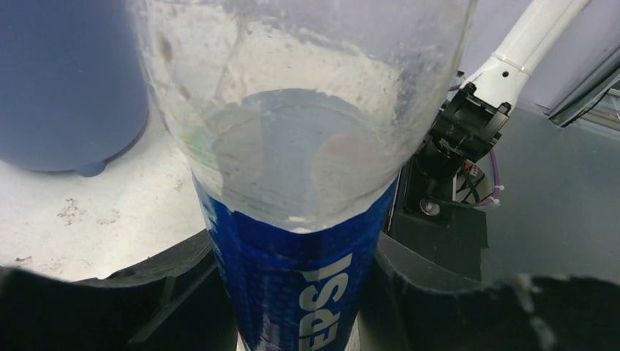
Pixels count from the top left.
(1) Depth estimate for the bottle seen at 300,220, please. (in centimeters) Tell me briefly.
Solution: Roughly 5.7 centimetres.
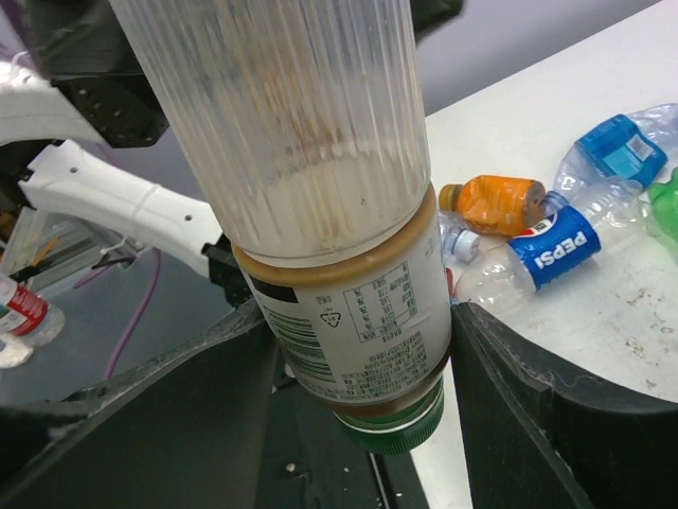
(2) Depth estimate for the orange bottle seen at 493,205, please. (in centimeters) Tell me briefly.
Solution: Roughly 49.6 centimetres.
